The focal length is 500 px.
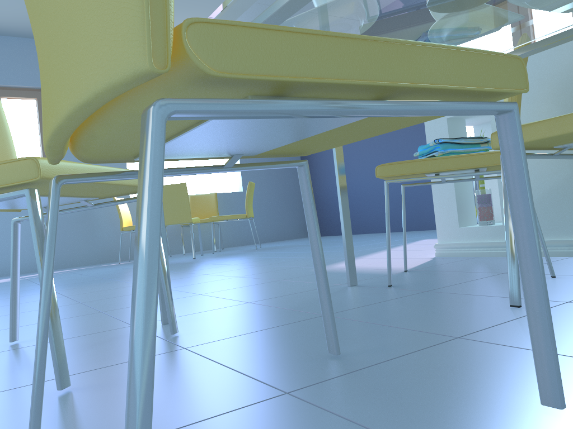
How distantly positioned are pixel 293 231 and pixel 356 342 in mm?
6029

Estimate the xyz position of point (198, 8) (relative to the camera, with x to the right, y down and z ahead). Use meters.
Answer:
(-0.89, -2.10, 5.04)

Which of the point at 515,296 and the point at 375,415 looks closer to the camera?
the point at 375,415

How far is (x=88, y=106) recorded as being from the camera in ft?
1.24

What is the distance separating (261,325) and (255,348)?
210 mm

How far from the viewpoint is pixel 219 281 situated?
223 centimetres

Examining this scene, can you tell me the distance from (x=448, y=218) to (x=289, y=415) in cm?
183

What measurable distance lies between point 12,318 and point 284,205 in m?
5.69

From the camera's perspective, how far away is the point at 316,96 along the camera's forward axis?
42cm

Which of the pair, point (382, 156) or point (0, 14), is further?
point (382, 156)

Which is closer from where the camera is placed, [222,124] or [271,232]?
[222,124]

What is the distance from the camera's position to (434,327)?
0.96 meters

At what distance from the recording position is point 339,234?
647 cm

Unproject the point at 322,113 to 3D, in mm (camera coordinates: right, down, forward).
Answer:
(27, -77, 377)

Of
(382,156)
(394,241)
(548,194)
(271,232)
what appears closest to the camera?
(548,194)

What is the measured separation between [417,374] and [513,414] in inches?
6.8

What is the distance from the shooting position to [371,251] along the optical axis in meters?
3.12

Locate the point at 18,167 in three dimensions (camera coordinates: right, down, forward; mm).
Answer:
(-430, -76, 795)

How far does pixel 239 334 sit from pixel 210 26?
0.84m

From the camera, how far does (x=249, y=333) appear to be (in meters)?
1.07

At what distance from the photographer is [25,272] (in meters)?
5.14

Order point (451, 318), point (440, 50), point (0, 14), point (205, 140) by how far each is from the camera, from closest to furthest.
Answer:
point (440, 50) < point (205, 140) < point (451, 318) < point (0, 14)

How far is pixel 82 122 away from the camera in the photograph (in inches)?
17.2
